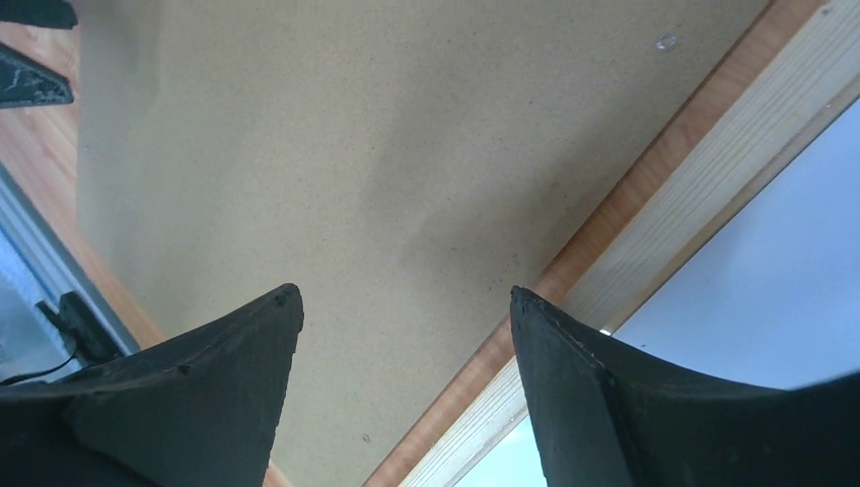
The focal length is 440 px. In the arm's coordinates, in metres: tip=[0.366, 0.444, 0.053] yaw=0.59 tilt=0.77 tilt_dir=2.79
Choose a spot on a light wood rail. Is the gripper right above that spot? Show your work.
Light wood rail: pixel (710, 171)
Going straight down, the gripper lands at: (450, 266)
Gap right in the picture ≈ 0.083 m
Gap up in the picture ≈ 0.043 m
Picture right, in the arm's axes = (cos(yaw), sin(yaw)) = (cos(0.59), sin(0.59)) = (0.831, 0.556)
Picture up, in the arm's axes = (-sin(yaw), cos(yaw)) = (-0.556, 0.831)
Move = gap right × picture right + gap up × picture up = 0.083 × (0.831, 0.556) + 0.043 × (-0.556, 0.831) = (0.045, 0.082) m
Target = tip + move = (0.366, 0.444) + (0.045, 0.082) = (0.411, 0.526) m
Distance to move = √(0.045² + 0.082²) = 0.094 m
Lined up (within 0.02 m)? 0.094 ≥ 0.02, so no
